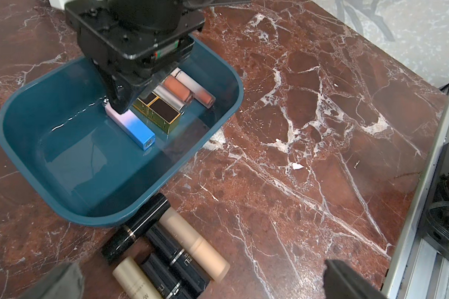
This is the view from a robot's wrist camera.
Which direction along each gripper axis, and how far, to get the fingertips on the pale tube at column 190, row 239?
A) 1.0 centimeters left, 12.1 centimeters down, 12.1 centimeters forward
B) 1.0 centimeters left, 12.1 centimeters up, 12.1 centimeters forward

A

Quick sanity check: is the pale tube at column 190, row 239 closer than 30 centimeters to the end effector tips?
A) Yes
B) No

A

